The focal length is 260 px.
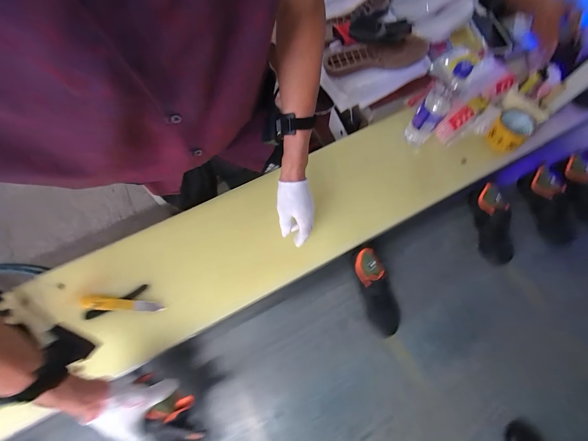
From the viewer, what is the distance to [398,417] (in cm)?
54.1

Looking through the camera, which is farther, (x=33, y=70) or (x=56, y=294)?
(x=56, y=294)

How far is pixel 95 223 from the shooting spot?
54.24 inches

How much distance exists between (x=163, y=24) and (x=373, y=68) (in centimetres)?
65.0

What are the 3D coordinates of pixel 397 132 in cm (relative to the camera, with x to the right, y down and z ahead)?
(28.2, -24.1, 71.2)

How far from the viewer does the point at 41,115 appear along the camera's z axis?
0.713 feet

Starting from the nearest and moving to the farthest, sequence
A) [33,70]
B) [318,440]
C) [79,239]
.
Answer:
[33,70] → [318,440] → [79,239]

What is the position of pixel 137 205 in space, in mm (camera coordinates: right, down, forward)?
(-860, -82, 1437)

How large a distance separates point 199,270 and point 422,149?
0.675m

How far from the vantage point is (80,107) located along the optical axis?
226mm

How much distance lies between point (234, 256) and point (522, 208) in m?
0.779

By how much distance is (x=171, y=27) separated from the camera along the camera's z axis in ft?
0.698

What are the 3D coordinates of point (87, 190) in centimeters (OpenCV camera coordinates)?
(-111.2, -16.1, 140.5)

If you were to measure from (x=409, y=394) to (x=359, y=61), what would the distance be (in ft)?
2.677

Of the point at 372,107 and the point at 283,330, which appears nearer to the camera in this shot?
the point at 283,330

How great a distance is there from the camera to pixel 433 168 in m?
0.696

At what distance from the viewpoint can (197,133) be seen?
1.127ft

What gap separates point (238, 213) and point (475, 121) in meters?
0.684

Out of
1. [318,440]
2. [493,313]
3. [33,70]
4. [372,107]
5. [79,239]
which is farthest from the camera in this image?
[79,239]

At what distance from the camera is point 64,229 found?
52.83 inches

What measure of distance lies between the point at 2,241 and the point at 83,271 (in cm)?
121.3

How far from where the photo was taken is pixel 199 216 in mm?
727

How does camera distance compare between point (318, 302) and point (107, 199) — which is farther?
point (107, 199)
